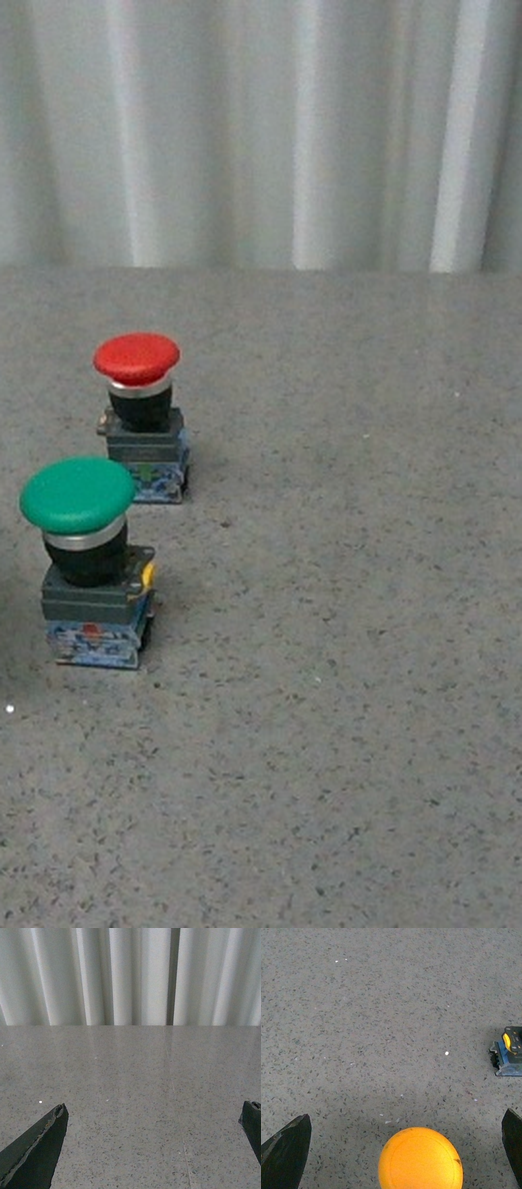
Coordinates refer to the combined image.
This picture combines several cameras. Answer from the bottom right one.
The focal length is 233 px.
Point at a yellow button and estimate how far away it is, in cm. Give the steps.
Position in the image: (421, 1166)
Endpoints: (378, 1166), (462, 1166)
Apparent size = 462 - 378 = 84 px
Physical size ≈ 3.6 cm
Depth = focal length * physical size / apparent size = 233 * 3.6 / 84 = 10.0 cm
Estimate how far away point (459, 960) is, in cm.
28.9
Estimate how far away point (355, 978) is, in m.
0.266
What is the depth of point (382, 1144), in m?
0.177
